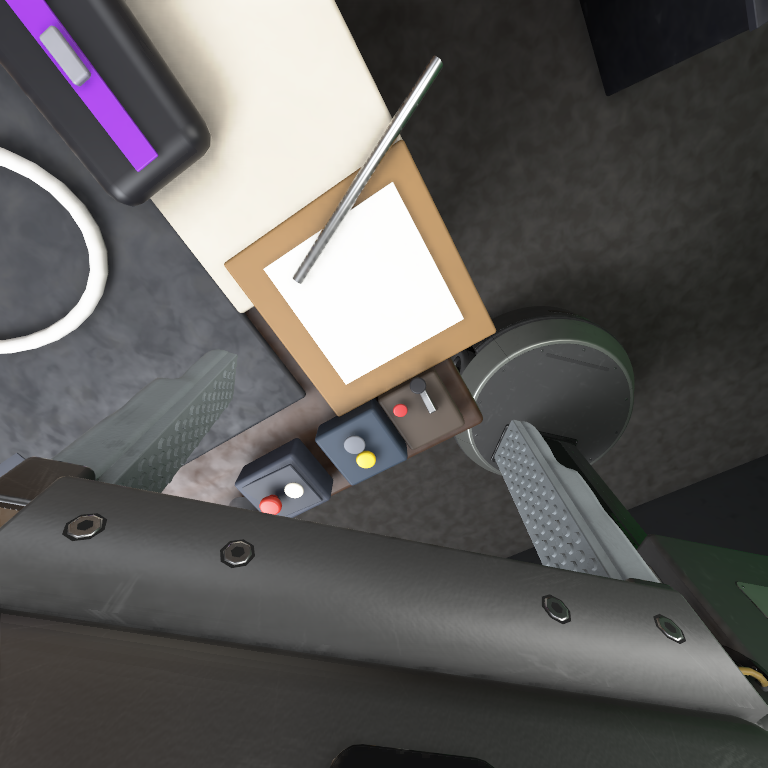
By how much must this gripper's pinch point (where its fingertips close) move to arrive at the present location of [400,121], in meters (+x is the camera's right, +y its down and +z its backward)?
(0.020, -0.275, -0.228)

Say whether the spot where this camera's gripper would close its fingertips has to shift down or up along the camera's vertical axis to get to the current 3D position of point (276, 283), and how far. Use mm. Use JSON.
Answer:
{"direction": "up", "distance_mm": 132}

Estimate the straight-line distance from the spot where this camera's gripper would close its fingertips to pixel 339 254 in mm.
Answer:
338

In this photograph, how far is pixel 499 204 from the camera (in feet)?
3.582

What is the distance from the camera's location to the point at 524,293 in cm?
120.3

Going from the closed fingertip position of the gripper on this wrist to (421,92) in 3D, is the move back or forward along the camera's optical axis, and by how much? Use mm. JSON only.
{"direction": "forward", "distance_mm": 219}

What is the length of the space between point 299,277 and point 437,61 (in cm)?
25.4

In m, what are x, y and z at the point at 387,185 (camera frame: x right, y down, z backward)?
(0.004, -0.218, -0.415)

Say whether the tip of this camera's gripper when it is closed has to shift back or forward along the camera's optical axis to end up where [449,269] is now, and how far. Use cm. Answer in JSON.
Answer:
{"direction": "forward", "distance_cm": 30.4}

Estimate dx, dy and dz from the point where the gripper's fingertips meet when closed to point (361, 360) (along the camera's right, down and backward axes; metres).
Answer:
(-0.026, -0.041, -0.351)

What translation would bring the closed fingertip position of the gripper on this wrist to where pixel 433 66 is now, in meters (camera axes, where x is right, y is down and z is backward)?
(0.052, -0.318, -0.214)

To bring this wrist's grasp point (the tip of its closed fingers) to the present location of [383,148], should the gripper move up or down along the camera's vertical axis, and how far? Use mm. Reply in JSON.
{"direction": "up", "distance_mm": 254}

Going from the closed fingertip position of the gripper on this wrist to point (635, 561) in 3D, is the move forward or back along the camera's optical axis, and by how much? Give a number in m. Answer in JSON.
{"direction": "back", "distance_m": 0.057}

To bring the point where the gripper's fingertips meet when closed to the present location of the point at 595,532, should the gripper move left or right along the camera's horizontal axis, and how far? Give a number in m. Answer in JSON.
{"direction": "right", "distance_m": 0.060}

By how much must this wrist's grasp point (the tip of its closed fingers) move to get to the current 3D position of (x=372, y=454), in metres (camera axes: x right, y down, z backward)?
(-0.012, 0.089, -0.377)

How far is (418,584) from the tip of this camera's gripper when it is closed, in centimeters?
9.7

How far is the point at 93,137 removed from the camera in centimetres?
36.2

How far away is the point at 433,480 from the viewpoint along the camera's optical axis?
1.523 meters
